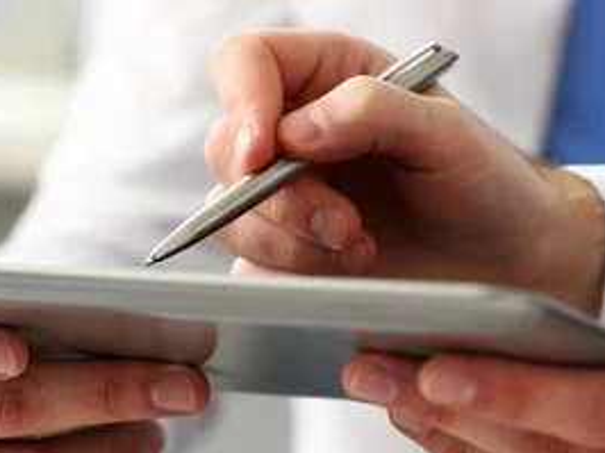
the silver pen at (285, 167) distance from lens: 76.5cm.
